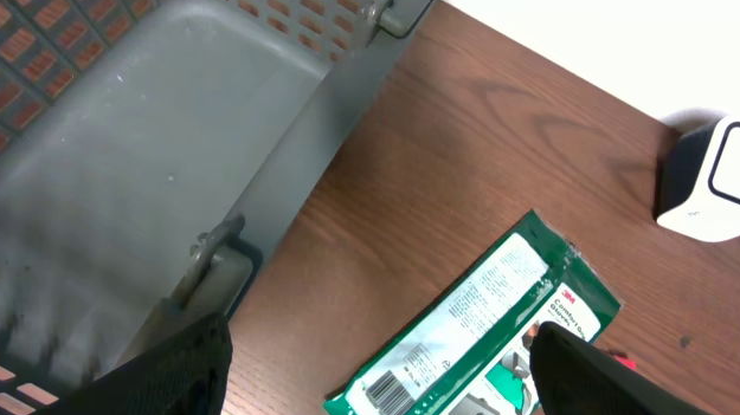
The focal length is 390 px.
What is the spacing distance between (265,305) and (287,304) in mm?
20

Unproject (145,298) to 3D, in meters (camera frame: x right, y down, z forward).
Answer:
(-0.195, 0.079, 0.335)

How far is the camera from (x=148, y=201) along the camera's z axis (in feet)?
1.17

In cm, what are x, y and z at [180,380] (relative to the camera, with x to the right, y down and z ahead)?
(-3.9, 3.5, 7.9)

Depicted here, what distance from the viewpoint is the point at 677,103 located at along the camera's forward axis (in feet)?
1.55

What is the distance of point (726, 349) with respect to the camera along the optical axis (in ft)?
1.39

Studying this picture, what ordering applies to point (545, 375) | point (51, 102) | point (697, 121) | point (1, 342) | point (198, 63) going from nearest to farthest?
point (545, 375), point (1, 342), point (51, 102), point (198, 63), point (697, 121)

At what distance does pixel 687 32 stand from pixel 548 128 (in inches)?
6.43

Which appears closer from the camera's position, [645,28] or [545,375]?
[545,375]

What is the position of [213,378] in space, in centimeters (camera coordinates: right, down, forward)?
(-3.8, 4.2, 9.4)

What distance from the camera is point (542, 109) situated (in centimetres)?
47.8

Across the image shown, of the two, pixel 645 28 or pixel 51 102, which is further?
pixel 645 28

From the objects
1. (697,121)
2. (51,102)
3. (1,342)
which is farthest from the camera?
(697,121)

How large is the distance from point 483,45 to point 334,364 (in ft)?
1.38

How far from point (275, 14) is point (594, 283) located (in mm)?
433

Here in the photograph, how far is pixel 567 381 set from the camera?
77mm

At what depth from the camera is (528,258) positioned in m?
0.41

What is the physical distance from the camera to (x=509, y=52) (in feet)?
1.63

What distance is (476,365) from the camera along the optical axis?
1.172ft

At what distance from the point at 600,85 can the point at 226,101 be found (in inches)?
18.49

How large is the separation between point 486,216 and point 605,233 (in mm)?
149

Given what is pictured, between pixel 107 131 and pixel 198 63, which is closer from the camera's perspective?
pixel 107 131

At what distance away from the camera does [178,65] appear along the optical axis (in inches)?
15.36
